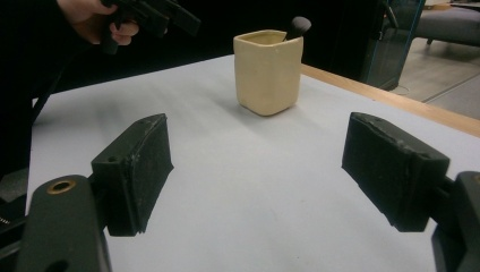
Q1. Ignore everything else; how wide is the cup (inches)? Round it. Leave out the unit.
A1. 4

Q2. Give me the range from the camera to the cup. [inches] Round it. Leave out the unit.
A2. 13

